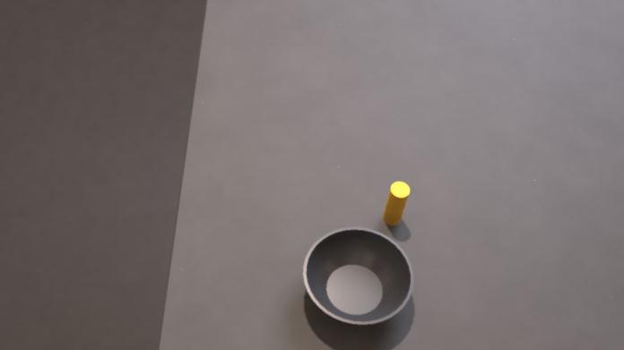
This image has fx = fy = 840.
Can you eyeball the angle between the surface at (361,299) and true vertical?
90°
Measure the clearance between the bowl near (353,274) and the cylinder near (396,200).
3.7 cm
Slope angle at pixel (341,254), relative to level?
47°
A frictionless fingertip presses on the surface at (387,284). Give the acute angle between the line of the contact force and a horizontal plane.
49°
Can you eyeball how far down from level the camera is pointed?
54°
